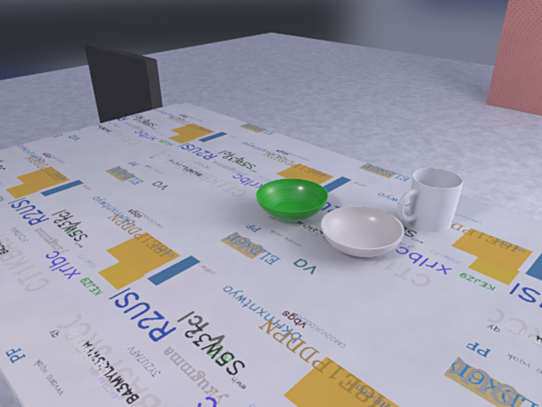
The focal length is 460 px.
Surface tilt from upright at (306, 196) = 46°
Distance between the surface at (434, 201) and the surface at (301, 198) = 0.228 meters
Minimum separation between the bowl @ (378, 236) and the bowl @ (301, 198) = 0.017 meters
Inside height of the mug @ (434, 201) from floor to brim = 0.080 meters
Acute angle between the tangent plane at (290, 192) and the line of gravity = 44°
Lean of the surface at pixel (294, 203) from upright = 88°
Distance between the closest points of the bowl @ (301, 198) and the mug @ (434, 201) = 0.114 meters
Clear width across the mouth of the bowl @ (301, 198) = 0.120 meters
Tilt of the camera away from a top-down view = 61°
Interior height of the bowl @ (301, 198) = 0.032 meters
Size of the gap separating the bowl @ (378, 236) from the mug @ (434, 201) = 0.009 meters
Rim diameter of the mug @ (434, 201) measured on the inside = 0.075 meters
